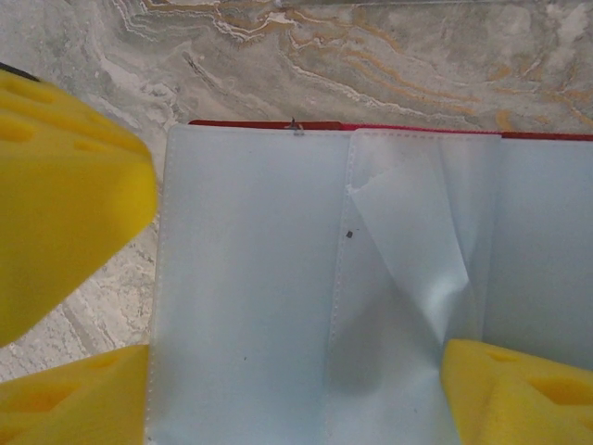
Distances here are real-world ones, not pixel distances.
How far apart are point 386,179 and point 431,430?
0.066m

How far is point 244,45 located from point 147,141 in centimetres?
5.2

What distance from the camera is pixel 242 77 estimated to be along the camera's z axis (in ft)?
0.417

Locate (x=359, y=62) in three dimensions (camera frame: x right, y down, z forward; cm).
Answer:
(1.9, -5.0, 11.2)

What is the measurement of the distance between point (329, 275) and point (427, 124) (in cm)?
5.2

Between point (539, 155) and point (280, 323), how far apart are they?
80mm

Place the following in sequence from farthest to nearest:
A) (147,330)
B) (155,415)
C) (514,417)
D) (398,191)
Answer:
(147,330) > (155,415) > (398,191) > (514,417)

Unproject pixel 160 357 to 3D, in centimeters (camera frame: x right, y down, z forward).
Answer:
(-4.5, 4.5, 11.9)

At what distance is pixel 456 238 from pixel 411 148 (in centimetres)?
2.6

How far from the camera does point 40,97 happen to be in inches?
3.22

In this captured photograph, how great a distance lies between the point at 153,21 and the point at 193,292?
0.109m

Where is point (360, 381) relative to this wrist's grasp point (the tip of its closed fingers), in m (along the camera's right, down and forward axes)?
(0.016, 0.007, 0.003)

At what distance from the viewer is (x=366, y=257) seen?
0.317 ft

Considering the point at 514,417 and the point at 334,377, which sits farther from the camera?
the point at 334,377

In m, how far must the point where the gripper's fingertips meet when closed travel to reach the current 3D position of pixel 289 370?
0.012

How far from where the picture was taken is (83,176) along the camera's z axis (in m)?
0.064

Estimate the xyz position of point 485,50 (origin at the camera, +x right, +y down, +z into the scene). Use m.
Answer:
(0.052, -0.048, 0.100)

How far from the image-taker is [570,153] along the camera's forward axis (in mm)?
88

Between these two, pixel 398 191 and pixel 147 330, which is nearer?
pixel 398 191

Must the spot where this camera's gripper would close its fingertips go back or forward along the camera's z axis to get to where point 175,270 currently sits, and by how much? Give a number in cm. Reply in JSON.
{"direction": "forward", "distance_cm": 2.5}

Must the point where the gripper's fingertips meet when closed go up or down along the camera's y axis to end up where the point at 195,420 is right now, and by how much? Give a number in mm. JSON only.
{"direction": "down", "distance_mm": 26}

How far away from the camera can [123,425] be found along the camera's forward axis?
0.077 metres

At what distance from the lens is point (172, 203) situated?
0.120 m

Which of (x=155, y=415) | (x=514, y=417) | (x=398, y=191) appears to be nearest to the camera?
(x=514, y=417)

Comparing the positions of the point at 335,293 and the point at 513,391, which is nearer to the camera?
the point at 513,391

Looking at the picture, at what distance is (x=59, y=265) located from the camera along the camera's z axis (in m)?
0.064

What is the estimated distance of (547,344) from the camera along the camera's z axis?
8.7 cm
